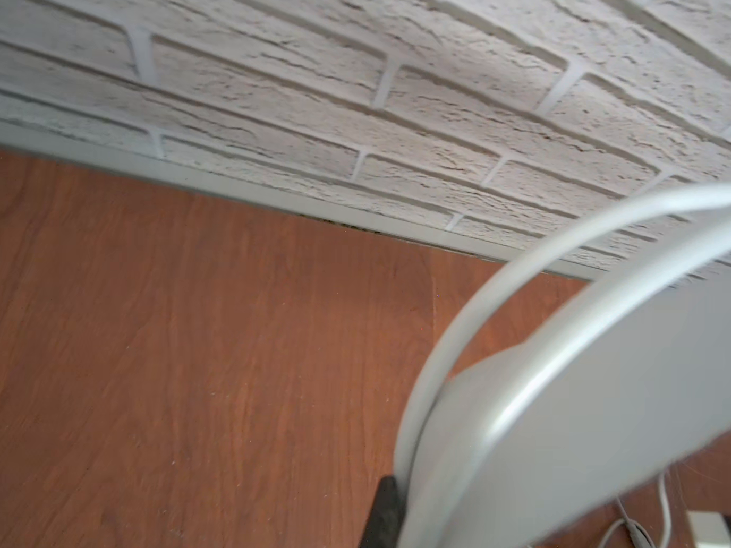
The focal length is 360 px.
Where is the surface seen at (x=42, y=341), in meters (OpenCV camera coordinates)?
(-0.233, 0.047, 0.291)

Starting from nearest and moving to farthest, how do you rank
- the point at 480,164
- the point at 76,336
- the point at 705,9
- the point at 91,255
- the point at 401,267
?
the point at 705,9 → the point at 76,336 → the point at 91,255 → the point at 480,164 → the point at 401,267

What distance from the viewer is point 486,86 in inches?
11.34

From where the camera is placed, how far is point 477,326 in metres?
0.084

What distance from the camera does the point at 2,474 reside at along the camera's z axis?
0.258 m

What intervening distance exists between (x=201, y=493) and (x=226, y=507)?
0.067ft

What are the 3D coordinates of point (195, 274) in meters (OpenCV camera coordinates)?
(-0.147, 0.001, 0.337)

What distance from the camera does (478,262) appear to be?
43.1 cm

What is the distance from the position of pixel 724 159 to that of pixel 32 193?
63.1 centimetres

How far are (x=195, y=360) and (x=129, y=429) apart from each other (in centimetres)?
6.0

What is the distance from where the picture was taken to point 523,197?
1.303ft

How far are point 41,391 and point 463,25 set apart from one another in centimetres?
38.2

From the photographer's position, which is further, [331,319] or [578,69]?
[331,319]

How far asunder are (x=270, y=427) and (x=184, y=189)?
0.729ft

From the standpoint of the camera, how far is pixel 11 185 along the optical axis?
32.6 cm

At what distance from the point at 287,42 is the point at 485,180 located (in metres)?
0.222

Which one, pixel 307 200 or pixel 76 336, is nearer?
pixel 76 336

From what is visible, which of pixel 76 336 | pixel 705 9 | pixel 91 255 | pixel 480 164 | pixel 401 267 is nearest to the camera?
pixel 705 9

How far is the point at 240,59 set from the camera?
0.291 meters

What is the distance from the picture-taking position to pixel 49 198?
0.330 m

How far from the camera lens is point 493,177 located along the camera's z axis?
0.375m

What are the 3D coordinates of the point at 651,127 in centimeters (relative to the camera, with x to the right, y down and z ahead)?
(26.3, -12.6, 30.4)

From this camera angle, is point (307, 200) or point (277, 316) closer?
point (277, 316)
